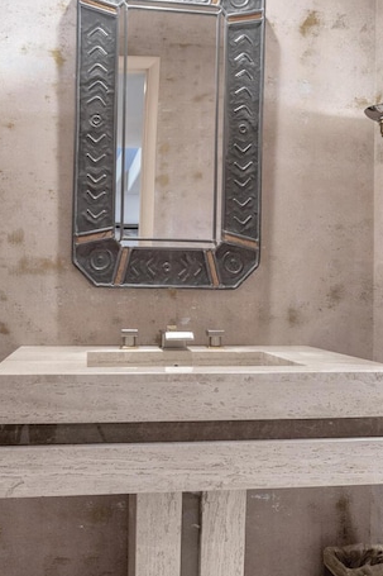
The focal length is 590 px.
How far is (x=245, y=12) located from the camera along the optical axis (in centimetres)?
200

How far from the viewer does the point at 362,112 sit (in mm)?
2140

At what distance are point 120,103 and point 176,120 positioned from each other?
0.61 feet

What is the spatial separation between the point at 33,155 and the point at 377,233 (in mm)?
1205

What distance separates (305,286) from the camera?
6.79ft

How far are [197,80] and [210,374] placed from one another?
1057 mm

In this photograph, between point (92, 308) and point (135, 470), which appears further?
point (92, 308)

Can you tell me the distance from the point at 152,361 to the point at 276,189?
74cm

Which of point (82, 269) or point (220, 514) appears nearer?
point (220, 514)

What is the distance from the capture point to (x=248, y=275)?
2.01m

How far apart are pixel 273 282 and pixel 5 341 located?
920 millimetres

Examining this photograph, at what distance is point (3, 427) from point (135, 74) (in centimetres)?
120

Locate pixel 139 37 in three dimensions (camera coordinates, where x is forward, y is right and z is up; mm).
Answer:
(1912, -170, 799)

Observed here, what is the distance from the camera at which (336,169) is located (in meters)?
2.11

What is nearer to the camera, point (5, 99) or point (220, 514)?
point (220, 514)

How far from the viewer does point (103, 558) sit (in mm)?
1913

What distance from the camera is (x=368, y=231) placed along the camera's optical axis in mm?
2128

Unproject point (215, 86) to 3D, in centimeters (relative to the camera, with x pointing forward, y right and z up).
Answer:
(196, 7, 65)

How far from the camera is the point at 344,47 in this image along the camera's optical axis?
2.12 meters

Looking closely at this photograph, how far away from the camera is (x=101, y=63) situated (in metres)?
1.91

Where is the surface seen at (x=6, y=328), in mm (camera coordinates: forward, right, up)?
(1879, -603, -133)
